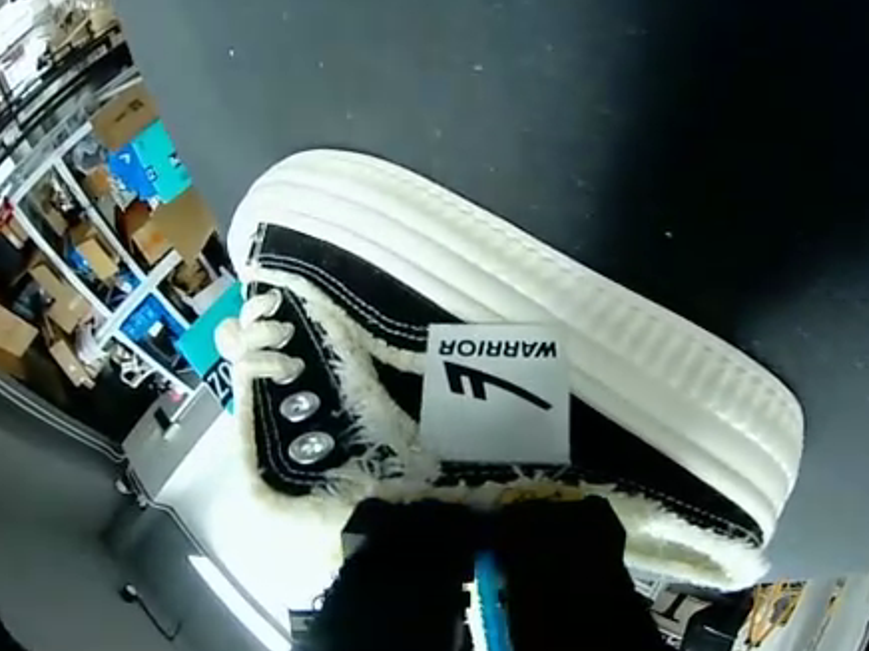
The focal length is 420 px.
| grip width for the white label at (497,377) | 37 mm |
